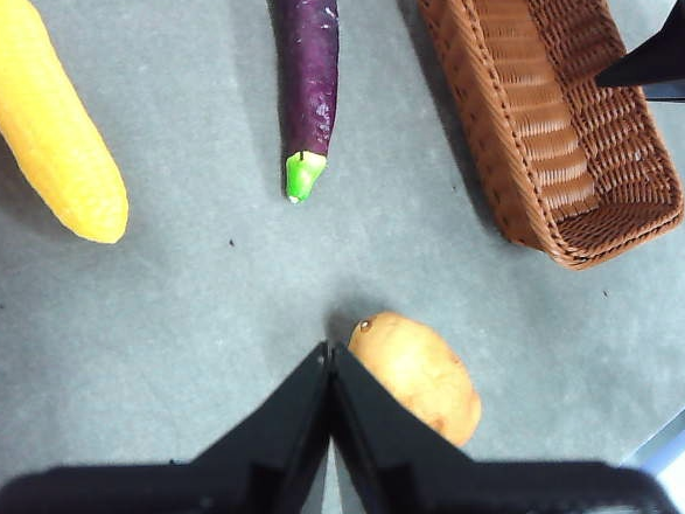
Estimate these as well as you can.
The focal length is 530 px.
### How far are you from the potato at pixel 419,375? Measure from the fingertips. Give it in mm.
167 mm

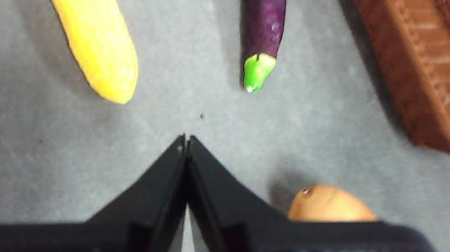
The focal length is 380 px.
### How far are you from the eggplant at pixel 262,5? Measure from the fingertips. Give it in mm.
227 mm

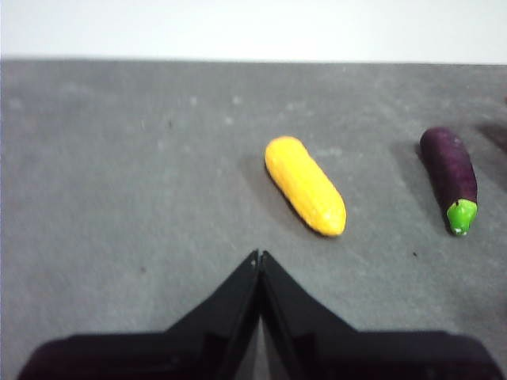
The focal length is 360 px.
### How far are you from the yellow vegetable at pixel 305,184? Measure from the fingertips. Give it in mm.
191 mm

